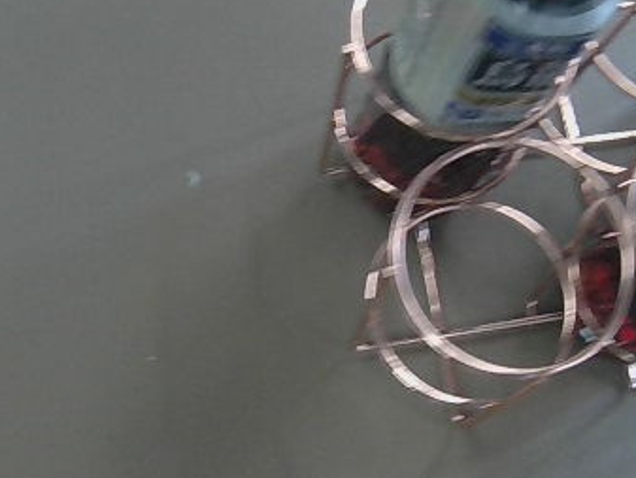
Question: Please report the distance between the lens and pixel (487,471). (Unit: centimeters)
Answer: 38.2 cm

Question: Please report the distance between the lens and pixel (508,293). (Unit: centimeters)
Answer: 41.2 cm

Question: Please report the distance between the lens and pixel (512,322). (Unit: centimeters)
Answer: 40.6 cm

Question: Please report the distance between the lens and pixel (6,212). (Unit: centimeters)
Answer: 41.4 cm

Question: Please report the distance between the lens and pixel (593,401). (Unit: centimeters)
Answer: 39.6 cm

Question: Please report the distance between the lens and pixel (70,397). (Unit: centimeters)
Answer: 38.5 cm

